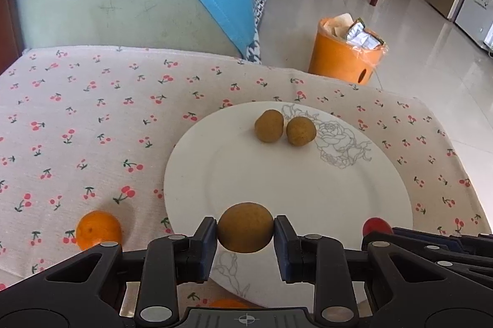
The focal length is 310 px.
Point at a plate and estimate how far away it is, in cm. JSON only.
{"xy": [338, 181], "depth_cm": 26.2}
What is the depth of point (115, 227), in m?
0.182
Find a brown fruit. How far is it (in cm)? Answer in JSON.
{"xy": [246, 226], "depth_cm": 13.8}
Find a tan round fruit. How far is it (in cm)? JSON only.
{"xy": [301, 131], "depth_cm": 26.9}
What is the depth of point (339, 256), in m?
0.088
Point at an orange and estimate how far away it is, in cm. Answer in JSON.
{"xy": [98, 226], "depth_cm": 17.7}
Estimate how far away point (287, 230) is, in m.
0.122
